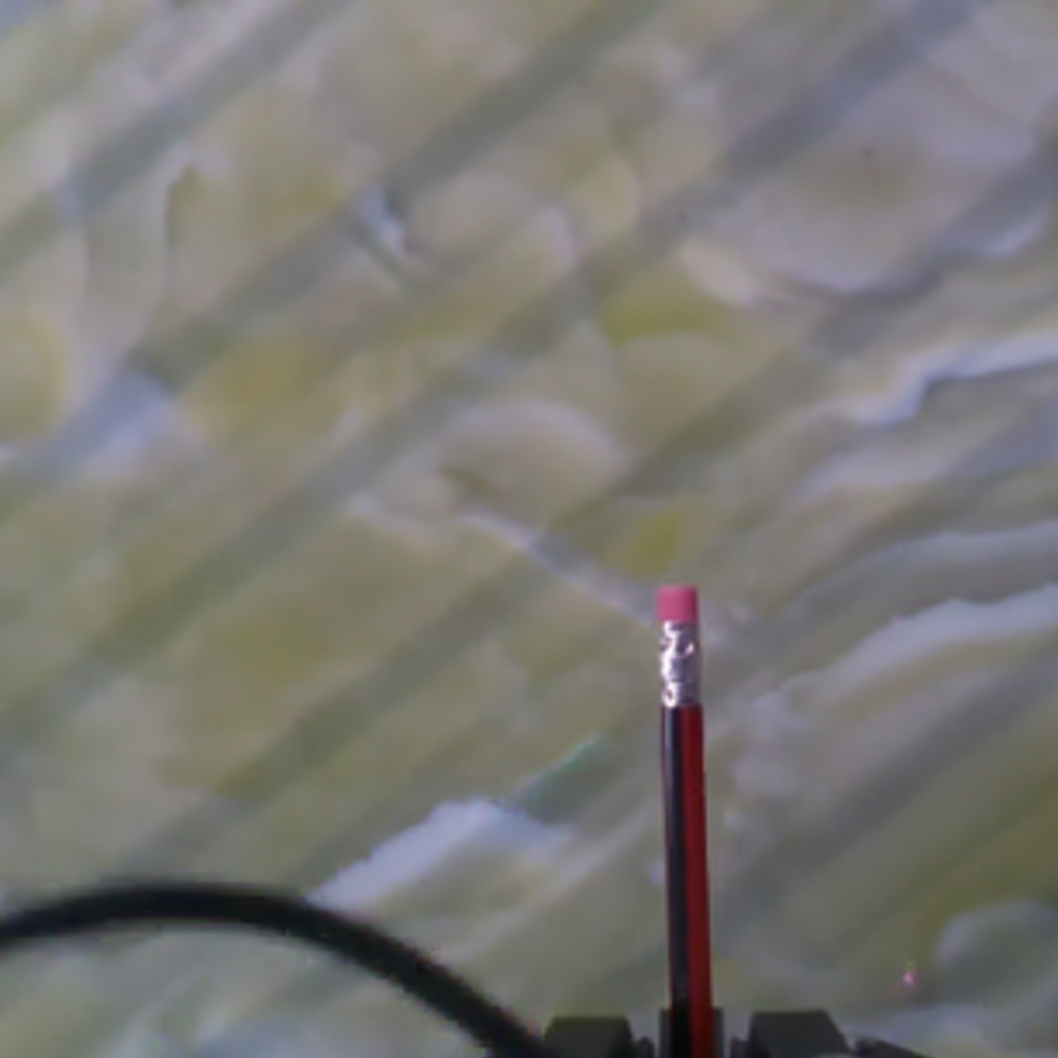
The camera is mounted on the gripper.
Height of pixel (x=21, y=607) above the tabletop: 0.0 centimeters
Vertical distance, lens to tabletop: 31.7 centimeters
